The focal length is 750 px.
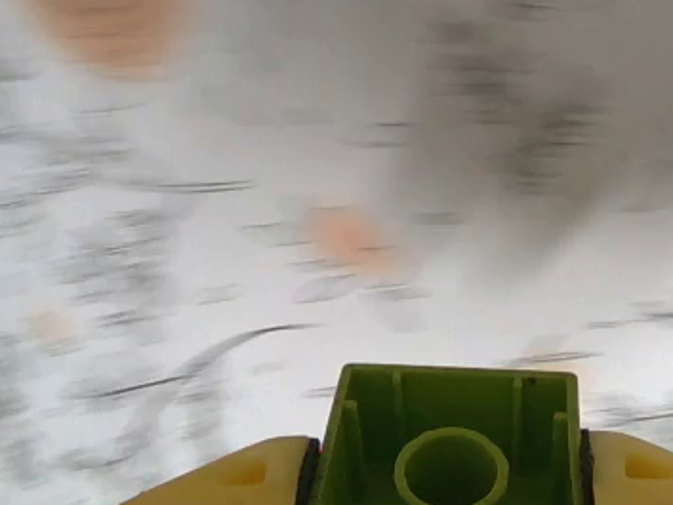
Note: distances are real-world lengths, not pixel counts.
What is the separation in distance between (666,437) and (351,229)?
6.9cm

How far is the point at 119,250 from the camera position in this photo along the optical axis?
17.1 cm

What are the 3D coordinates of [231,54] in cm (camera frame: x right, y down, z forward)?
(-1.8, -3.5, 13.3)

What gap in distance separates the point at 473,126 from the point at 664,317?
0.045 m

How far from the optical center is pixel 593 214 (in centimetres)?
11.7

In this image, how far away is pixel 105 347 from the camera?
190mm

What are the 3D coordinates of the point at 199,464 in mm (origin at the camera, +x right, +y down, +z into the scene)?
(-34, 53, 197)

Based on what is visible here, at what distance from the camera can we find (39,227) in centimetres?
17.9

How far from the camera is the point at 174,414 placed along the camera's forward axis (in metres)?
0.192

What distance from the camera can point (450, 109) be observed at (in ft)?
0.392

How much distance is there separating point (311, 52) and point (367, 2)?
0.046ft

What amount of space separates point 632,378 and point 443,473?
5.0 centimetres

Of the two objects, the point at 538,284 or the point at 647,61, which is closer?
the point at 647,61

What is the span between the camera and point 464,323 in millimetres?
140

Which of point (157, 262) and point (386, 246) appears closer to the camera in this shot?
point (386, 246)

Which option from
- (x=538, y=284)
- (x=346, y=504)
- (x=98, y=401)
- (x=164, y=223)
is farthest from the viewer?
(x=98, y=401)

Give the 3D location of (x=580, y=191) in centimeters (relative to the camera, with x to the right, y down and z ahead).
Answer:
(3.9, -1.0, 11.6)

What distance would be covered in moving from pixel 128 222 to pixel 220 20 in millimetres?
54

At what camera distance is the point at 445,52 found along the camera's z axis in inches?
4.53

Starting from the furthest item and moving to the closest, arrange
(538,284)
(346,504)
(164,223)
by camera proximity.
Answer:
(164,223), (538,284), (346,504)

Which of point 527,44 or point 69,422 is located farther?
point 69,422

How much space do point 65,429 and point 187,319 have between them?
6.8 cm

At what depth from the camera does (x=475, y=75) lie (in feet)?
0.376
